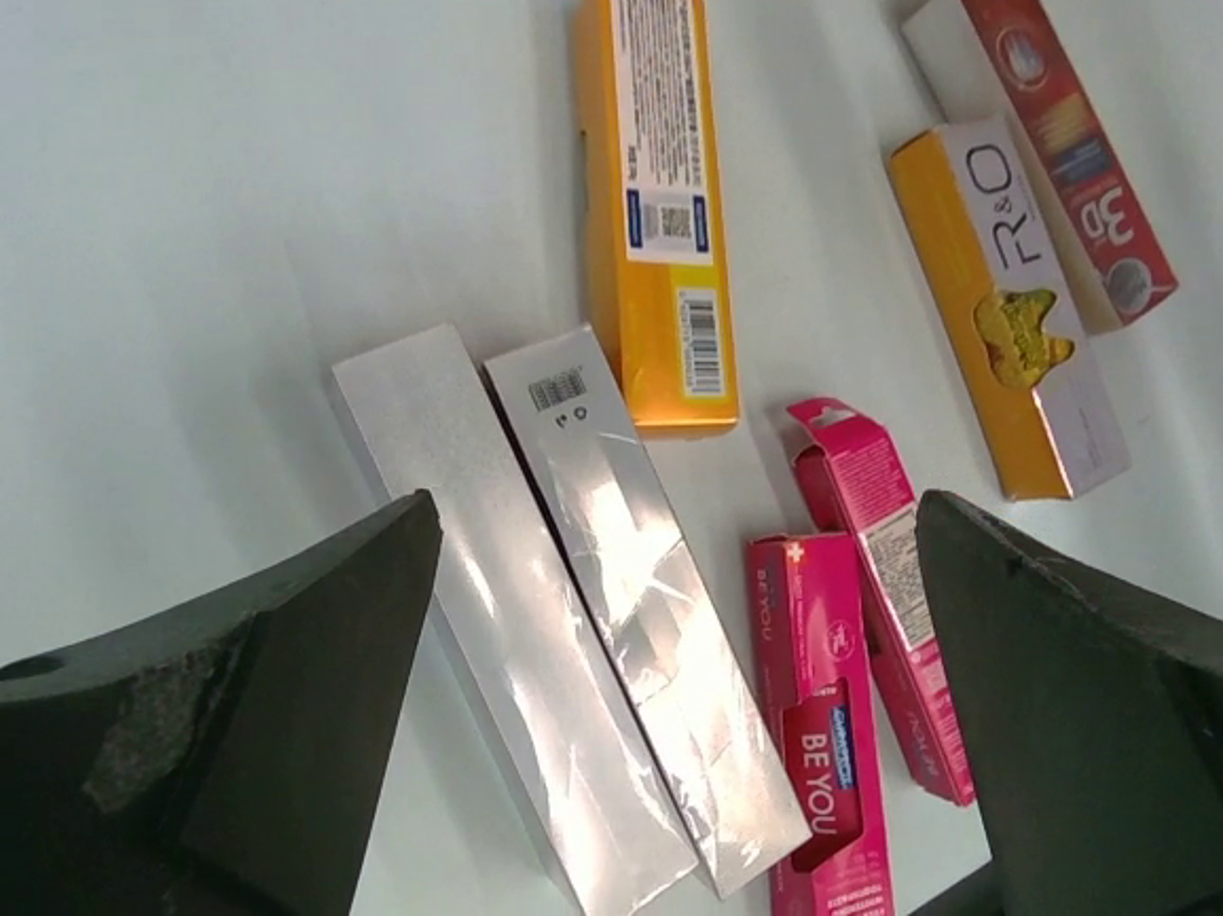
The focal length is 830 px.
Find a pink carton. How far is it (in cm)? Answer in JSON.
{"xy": [853, 481], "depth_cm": 34.4}
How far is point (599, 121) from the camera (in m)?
0.328
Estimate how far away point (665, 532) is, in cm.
28.4
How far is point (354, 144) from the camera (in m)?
0.319
